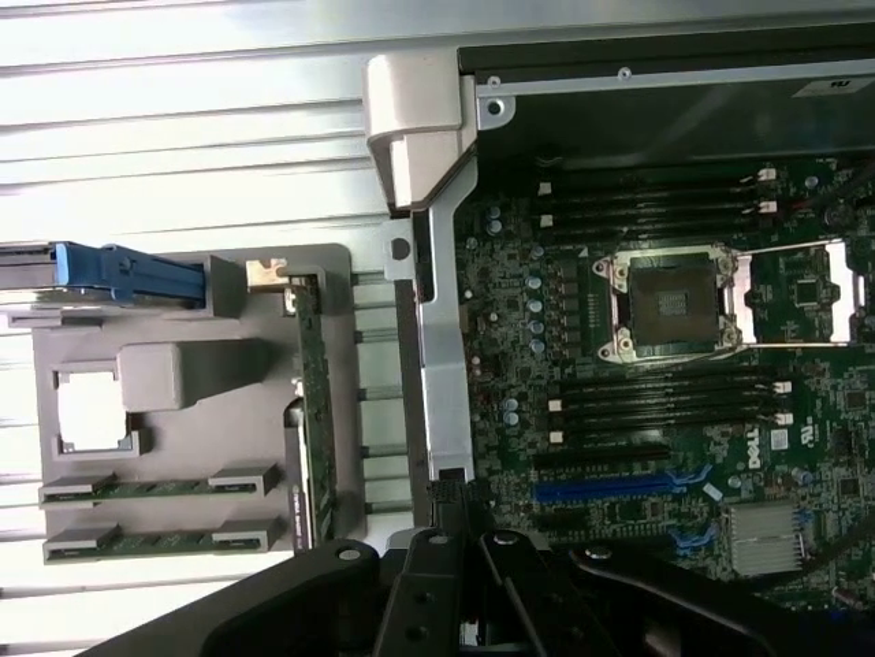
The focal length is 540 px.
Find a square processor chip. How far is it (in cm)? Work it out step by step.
Pixel: (673, 300)
Opposite edges: (631, 304), (717, 300)
Size in the image = √((717 − 631)² + (304 − 300)²) = 86 px
True size ≈ 5.8 cm
Distance = focal length × true size ÷ size in the image = 540 × 5.8 ÷ 86 = 36.4 cm
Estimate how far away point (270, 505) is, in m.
0.363
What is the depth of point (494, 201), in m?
0.353
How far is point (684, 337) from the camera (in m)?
0.354
